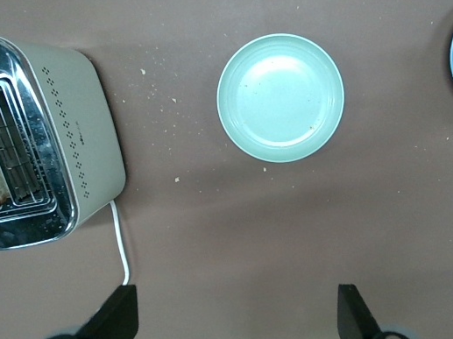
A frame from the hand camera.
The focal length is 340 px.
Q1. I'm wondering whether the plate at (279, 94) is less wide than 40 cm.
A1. Yes.

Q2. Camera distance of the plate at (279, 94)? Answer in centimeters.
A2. It's 54.6 cm away.

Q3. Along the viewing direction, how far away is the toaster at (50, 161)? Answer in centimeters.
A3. It's roughly 39.1 cm from the lens.

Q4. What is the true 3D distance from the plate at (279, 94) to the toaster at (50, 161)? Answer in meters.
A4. It's about 0.334 m.

